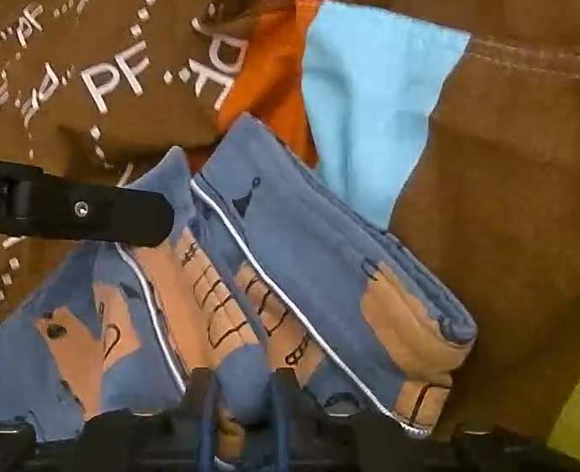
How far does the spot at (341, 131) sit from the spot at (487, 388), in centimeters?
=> 8.5 centimeters
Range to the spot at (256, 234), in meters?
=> 0.189 meters
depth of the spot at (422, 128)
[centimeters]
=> 15.5 centimeters
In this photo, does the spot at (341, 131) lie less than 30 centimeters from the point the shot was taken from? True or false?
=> true
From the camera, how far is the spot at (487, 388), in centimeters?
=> 12.7 centimeters
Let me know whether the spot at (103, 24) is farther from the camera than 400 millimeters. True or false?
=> false
